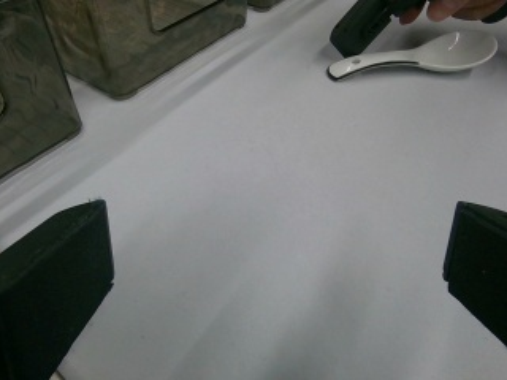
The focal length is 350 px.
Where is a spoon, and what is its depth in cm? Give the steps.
Position in the image: (455, 51)
Opposite edges: (332, 65), (496, 47)
Size in pixels = sqrt((496 - 332)**2 + (65 - 47)**2) = 165 px
Real size ~ 12.6 cm
Distance = focal length * real size / size in pixels = 350 * 12.6 / 165 = 26.7 cm
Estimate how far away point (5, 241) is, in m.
0.156
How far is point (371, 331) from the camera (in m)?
0.141
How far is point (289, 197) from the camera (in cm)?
18.4
